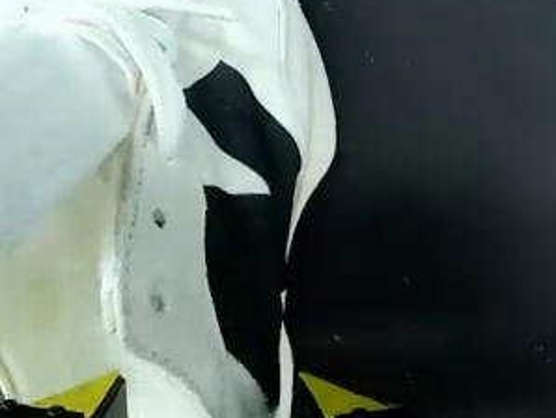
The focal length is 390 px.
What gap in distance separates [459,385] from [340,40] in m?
0.164

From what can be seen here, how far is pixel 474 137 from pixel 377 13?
0.070 m

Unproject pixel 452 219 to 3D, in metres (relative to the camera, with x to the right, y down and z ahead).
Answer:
(0.076, 0.003, 0.159)

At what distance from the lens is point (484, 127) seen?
158 mm

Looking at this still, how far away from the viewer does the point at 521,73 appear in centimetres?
15.5

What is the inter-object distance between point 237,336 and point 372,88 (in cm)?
12.0

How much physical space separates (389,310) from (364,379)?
0.108ft

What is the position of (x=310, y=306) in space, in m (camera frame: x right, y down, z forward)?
(0.015, 0.041, 0.165)

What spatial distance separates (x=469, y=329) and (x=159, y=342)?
0.142 meters

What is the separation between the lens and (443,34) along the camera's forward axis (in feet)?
0.525

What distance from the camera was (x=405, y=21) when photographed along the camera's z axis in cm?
16.2

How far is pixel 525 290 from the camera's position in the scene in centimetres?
15.3

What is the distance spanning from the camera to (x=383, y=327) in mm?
161

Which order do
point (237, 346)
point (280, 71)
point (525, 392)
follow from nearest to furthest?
point (237, 346) < point (280, 71) < point (525, 392)

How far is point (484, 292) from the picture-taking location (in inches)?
6.15

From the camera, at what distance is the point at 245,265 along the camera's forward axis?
0.102 metres

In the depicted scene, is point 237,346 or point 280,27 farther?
point 280,27

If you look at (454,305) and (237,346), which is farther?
(454,305)

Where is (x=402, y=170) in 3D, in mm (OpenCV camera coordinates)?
(53, -17, 162)

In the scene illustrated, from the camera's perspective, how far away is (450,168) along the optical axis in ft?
0.523

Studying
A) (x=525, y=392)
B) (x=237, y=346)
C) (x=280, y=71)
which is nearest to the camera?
(x=237, y=346)

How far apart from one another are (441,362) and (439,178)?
0.080m
